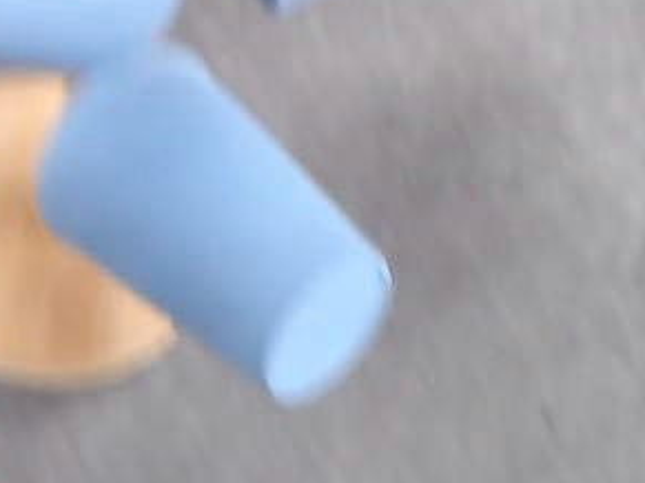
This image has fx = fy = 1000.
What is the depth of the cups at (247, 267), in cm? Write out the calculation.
Real span: about 13.0 cm
Opposite edges: (74, 94), (348, 368)
Span in the image = sqrt((348 - 74)^2 + (368 - 94)^2) = 387 px
Depth = focal length * real span / span in the image = 1000 * 13.0 / 387 = 33.6 cm
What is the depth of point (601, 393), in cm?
56.2
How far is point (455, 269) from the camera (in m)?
0.561
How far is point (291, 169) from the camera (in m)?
0.340
